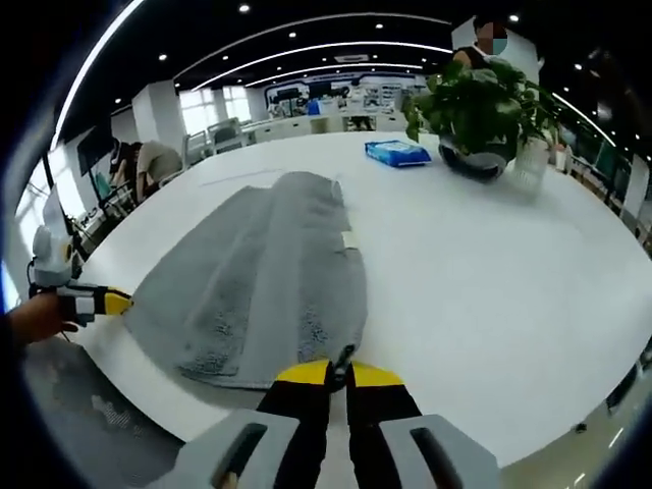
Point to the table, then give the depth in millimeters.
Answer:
[489, 275], 185 millimeters

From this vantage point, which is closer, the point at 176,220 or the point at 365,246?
the point at 365,246

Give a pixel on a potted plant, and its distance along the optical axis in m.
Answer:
(479, 107), 0.272 m

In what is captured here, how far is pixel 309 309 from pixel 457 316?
0.124m

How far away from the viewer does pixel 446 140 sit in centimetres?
37.9

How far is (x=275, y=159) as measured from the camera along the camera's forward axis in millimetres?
632

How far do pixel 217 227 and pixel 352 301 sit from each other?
25.7cm

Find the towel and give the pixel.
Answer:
(265, 275)

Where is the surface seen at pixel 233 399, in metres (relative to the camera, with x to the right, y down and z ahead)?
(-0.072, 0.100, 0.119)

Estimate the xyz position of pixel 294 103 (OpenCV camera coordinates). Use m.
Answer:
(-0.968, -3.857, 4.196)

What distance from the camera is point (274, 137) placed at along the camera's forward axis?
2.355m

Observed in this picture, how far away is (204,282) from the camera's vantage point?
0.207m

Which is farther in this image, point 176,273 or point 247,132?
point 247,132

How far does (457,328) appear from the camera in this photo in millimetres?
149

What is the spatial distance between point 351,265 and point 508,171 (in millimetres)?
643

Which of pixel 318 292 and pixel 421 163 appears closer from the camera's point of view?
pixel 318 292

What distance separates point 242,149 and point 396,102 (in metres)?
2.852

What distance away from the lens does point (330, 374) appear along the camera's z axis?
0.321 ft

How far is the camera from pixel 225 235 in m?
0.276

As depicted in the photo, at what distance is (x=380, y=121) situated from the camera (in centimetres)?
219.4

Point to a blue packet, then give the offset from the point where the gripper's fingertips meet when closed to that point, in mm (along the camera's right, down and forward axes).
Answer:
(398,153), offset (138, -303, 311)
